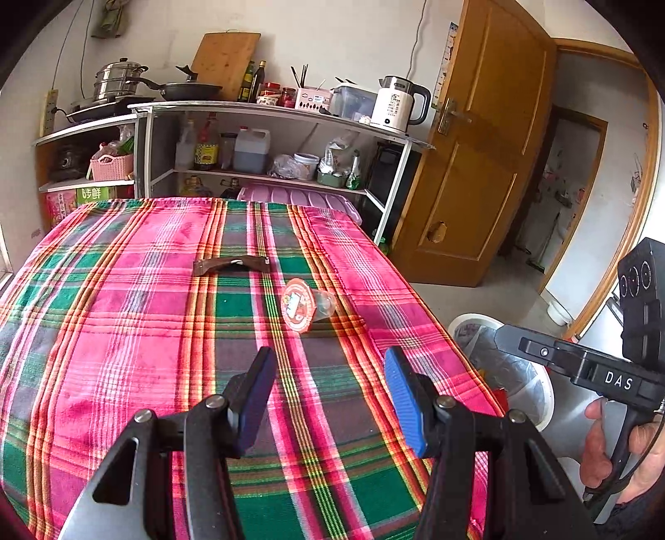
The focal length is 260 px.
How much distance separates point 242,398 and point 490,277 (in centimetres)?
222.1

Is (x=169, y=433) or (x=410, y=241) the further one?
(x=410, y=241)

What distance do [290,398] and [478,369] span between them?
436 mm

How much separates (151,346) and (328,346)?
0.516 ft

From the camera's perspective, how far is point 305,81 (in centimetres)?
83.0

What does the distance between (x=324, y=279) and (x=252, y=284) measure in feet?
0.284

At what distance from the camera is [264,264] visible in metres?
0.299

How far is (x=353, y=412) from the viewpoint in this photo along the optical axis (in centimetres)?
17.5

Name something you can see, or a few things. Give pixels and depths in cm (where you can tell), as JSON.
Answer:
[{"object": "plaid tablecloth", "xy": [124, 332], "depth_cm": 17.0}, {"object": "metal shelf rack", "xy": [270, 111]}, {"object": "red foil lid", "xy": [305, 305], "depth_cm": 21.8}, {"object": "dark brown wrapper", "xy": [230, 262], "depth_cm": 27.1}, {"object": "wooden door", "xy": [477, 166], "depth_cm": 101.3}, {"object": "kettle", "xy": [399, 104], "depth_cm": 74.2}]

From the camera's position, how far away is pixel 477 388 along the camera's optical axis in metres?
0.215

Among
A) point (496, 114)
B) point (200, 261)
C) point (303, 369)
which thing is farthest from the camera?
point (496, 114)

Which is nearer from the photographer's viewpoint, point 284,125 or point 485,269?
point 284,125

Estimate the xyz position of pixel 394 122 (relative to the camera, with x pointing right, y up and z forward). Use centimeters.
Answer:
(24.2, 60.4, 78.4)

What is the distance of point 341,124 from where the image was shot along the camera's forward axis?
32.27 inches

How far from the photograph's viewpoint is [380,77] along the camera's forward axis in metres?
0.997

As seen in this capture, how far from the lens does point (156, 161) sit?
781 millimetres

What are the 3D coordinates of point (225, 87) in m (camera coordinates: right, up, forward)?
(-0.482, 0.919, 0.849)

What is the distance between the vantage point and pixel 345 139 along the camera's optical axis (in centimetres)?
98.9
